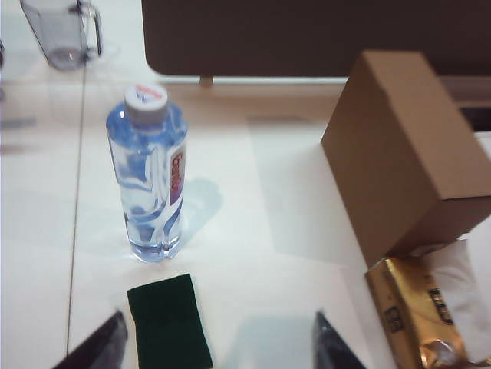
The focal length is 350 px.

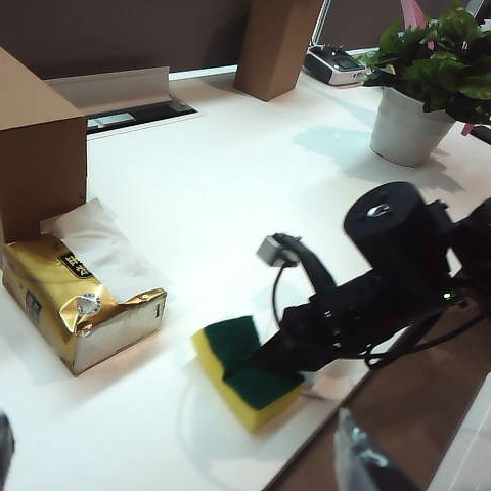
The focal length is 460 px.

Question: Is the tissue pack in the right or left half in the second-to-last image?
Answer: right

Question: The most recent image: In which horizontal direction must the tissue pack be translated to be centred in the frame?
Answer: right

